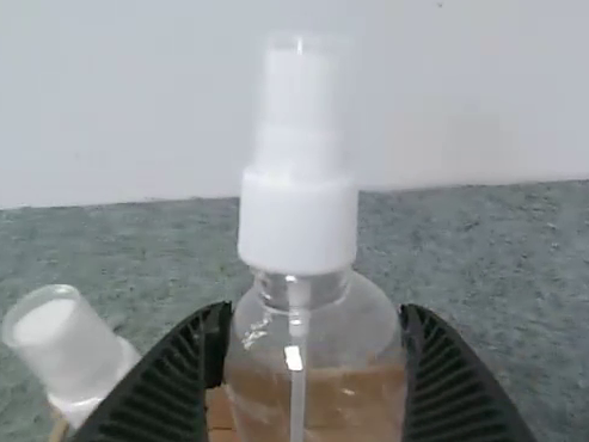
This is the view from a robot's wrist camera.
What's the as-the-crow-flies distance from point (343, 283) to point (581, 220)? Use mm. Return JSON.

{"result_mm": 277}

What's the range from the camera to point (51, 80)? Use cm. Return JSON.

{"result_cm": 33.6}

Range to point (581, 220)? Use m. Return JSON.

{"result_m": 0.335}

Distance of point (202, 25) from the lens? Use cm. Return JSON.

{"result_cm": 30.9}

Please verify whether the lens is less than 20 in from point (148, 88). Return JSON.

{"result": true}

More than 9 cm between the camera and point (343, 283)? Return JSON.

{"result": true}

